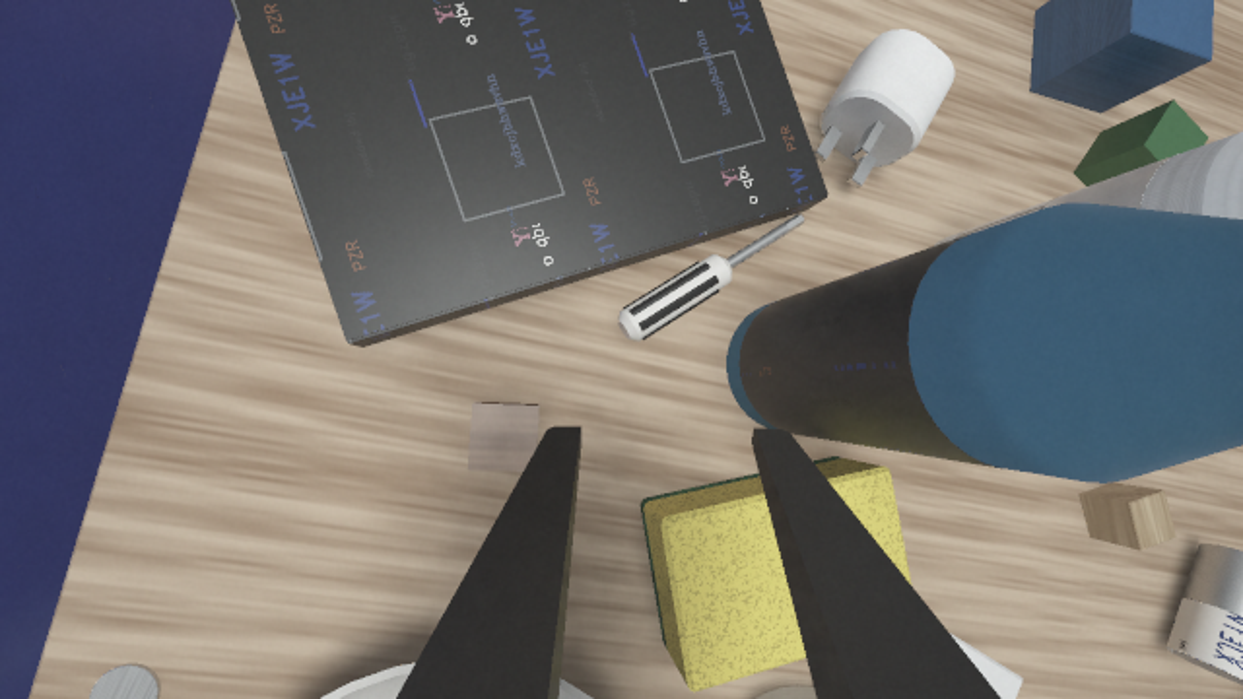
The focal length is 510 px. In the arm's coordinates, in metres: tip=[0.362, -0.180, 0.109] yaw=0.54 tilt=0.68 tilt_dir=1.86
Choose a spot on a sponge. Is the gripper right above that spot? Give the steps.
Sponge: pixel (742, 571)
Going straight down, the gripper lands at: (589, 410)
Offset right in the picture: about 0.055 m
Offset up in the picture: about -0.061 m
Picture right, in the arm's axes = (cos(yaw), sin(yaw)) = (cos(0.54), sin(0.54)) = (0.858, 0.514)
Picture up, in the arm's axes = (-sin(yaw), cos(yaw)) = (-0.514, 0.858)
Move = offset right * picture right + offset up * picture up = 0.055 * (0.858, 0.514) + (-0.061) * (-0.514, 0.858) = (0.079, -0.024) m
Goal = tip + move = (0.362, -0.180) + (0.079, -0.024) = (0.441, -0.204) m
Distance to move = sqrt(0.079^2 + (-0.024)^2) = 0.083 m
Lined up (within 0.02 m)? 0.083 >= 0.02, so no
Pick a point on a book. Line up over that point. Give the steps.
Book: pixel (519, 142)
Going straight down, the gripper lands at: (589, 410)
Offset right in the picture: about -0.034 m
Offset up in the picture: about 0.111 m
Picture right, in the arm's axes = (cos(yaw), sin(yaw)) = (cos(0.54), sin(0.54)) = (0.858, 0.514)
Picture up, in the arm's axes = (-sin(yaw), cos(yaw)) = (-0.514, 0.858)
Move = offset right * picture right + offset up * picture up = -0.034 * (0.858, 0.514) + 0.111 * (-0.514, 0.858) = (-0.086, 0.078) m
Goal = tip + move = (0.362, -0.180) + (-0.086, 0.078) = (0.276, -0.102) m
Distance to move = sqrt((-0.086)^2 + 0.078^2) = 0.116 m
Lined up already (within 0.02 m)? 0.116 >= 0.02, so no
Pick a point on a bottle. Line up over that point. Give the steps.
Bottle: pixel (1018, 346)
Going straight down, the gripper lands at: (589, 410)
Offset right in the picture: about 0.068 m
Offset up in the picture: about 0.019 m
Picture right, in the arm's axes = (cos(yaw), sin(yaw)) = (cos(0.54), sin(0.54)) = (0.858, 0.514)
Picture up, in the arm's axes = (-sin(yaw), cos(yaw)) = (-0.514, 0.858)
Move = offset right * picture right + offset up * picture up = 0.068 * (0.858, 0.514) + 0.019 * (-0.514, 0.858) = (0.049, 0.051) m
Goal = tip + move = (0.362, -0.180) + (0.049, 0.051) = (0.411, -0.129) m
Distance to move = sqrt(0.049^2 + 0.051^2) = 0.071 m
Lined up already (within 0.02 m)? 0.071 >= 0.02, so no
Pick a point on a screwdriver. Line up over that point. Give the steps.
Screwdriver: pixel (690, 288)
Going straight down, the gripper lands at: (589, 410)
Offset right in the picture: about 0.042 m
Offset up in the picture: about 0.054 m
Picture right, in the arm's axes = (cos(yaw), sin(yaw)) = (cos(0.54), sin(0.54)) = (0.858, 0.514)
Picture up, in the arm's axes = (-sin(yaw), cos(yaw)) = (-0.514, 0.858)
Move = offset right * picture right + offset up * picture up = 0.042 * (0.858, 0.514) + 0.054 * (-0.514, 0.858) = (0.008, 0.068) m
Goal = tip + move = (0.362, -0.180) + (0.008, 0.068) = (0.370, -0.112) m
Distance to move = sqrt(0.008^2 + 0.068^2) = 0.068 m
Lined up already (within 0.02 m)? 0.068 >= 0.02, so no
